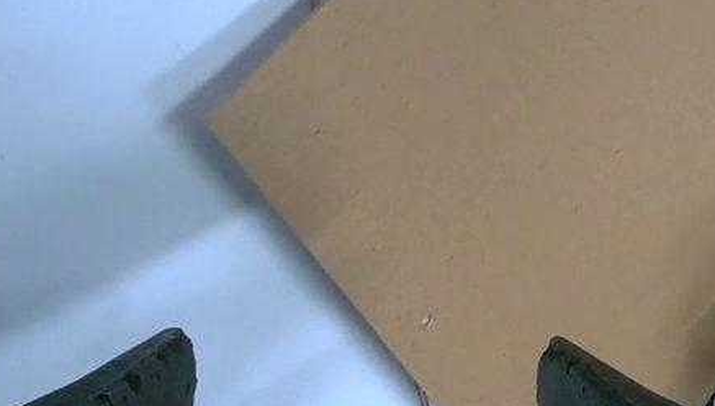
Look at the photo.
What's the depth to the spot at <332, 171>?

~189 mm.

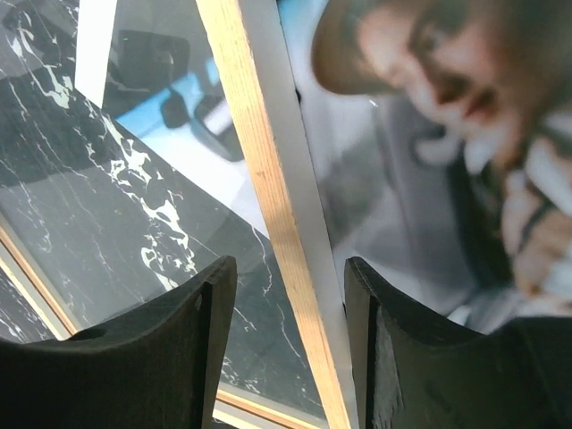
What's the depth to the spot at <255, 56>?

~117 mm.

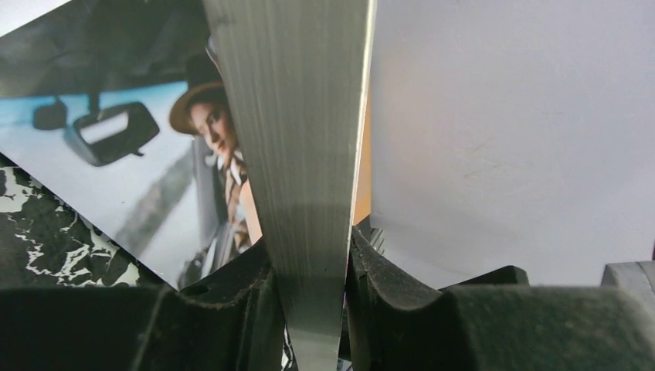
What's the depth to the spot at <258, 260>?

~97 mm.

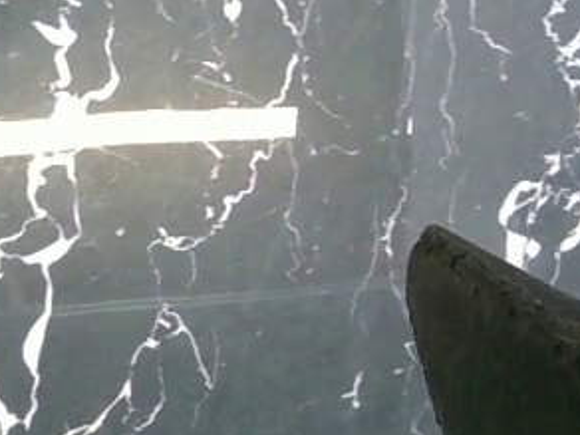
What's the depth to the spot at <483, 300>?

~120 mm.

